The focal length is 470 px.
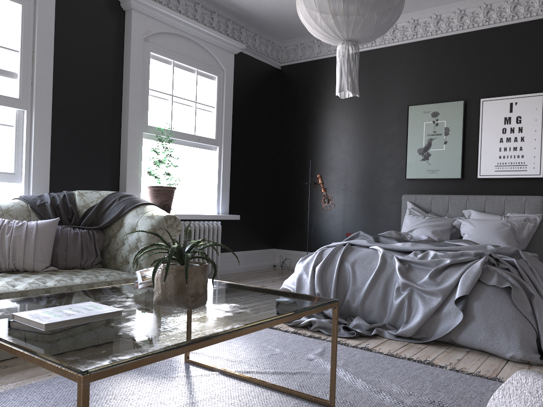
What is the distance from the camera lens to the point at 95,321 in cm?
179

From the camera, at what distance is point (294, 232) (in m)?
8.01

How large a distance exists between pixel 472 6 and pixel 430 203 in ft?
8.83

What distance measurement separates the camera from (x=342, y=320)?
4.04 meters

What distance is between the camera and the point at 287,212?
8098 mm

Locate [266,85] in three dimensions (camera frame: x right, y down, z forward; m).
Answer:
(-0.08, -2.15, 7.90)

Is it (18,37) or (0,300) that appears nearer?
(0,300)

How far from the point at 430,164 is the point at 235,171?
2886 millimetres

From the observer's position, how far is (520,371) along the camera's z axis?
69 centimetres

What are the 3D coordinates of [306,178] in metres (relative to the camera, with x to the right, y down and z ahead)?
(0.58, -0.57, 7.88)

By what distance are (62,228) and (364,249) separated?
109 inches

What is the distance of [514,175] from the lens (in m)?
5.99

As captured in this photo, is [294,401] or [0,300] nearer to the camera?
[0,300]

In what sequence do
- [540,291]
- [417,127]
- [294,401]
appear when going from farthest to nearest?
[417,127] → [540,291] → [294,401]

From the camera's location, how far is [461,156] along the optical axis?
20.9 ft

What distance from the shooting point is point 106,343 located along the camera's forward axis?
1515 mm

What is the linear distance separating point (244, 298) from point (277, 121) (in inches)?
243

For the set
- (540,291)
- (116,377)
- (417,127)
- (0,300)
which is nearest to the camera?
(0,300)

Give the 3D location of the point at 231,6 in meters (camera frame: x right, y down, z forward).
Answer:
(-0.58, -2.96, 6.75)

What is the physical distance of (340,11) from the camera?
3126mm

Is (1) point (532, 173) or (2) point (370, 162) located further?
(2) point (370, 162)

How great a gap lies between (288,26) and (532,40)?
345 centimetres

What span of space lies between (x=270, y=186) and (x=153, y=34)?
321cm
